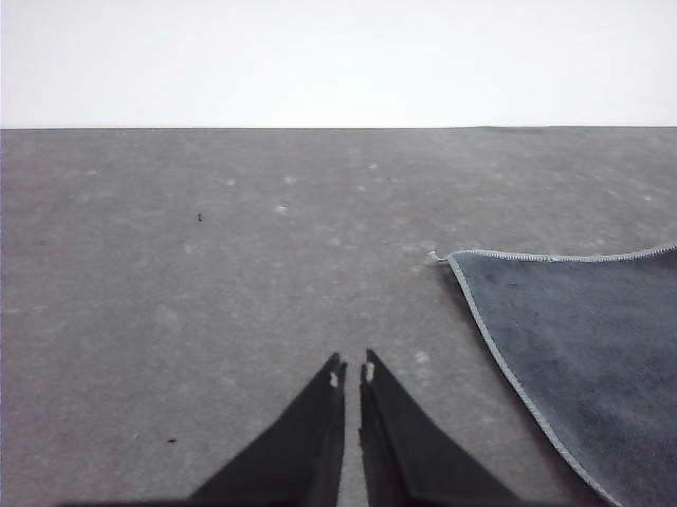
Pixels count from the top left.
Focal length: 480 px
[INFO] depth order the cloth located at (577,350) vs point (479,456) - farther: the cloth located at (577,350)
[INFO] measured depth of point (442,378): 12 inches
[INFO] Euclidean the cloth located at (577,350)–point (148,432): 11 inches
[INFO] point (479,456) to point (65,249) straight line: 14 inches
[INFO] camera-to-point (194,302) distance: 14 inches
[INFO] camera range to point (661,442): 10 inches
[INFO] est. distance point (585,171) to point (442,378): 19 inches
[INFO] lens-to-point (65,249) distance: 15 inches
